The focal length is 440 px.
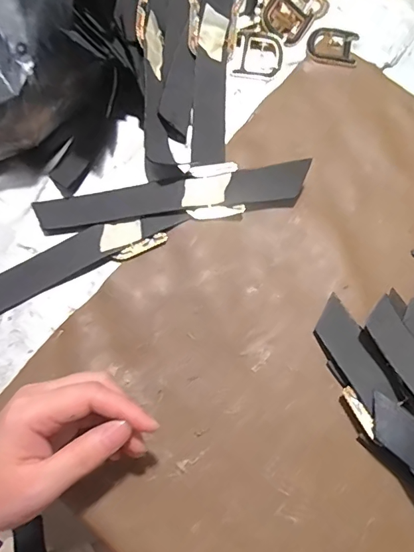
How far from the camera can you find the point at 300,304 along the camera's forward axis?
0.347m

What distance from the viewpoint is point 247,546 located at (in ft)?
0.976

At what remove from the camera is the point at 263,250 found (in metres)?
0.360

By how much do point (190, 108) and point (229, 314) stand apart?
19.6 cm

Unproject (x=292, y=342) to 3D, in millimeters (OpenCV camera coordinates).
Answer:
(66, 51, 339)

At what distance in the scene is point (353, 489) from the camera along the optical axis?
310mm

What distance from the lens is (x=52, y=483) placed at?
248 mm

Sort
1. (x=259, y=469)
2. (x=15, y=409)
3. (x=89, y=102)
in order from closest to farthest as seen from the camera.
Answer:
1. (x=15, y=409)
2. (x=259, y=469)
3. (x=89, y=102)

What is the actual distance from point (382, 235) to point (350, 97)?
13.9cm

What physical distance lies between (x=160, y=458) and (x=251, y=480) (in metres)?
0.067

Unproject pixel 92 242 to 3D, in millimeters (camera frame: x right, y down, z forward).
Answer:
(-93, -27, 355)

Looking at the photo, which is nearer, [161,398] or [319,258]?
[161,398]

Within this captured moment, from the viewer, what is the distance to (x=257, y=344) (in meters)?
0.338

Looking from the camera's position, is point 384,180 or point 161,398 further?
point 384,180

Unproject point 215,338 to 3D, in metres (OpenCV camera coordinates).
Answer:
(0.006, 0.049, 0.339)

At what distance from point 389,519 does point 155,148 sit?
33.5cm

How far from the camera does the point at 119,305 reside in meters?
0.344

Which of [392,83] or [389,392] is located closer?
[389,392]

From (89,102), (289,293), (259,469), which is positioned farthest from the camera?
(89,102)

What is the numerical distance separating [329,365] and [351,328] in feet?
0.108

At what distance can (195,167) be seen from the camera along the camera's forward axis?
37.6 cm

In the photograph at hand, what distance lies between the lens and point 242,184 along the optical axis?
36.8 centimetres

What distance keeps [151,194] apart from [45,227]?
92mm
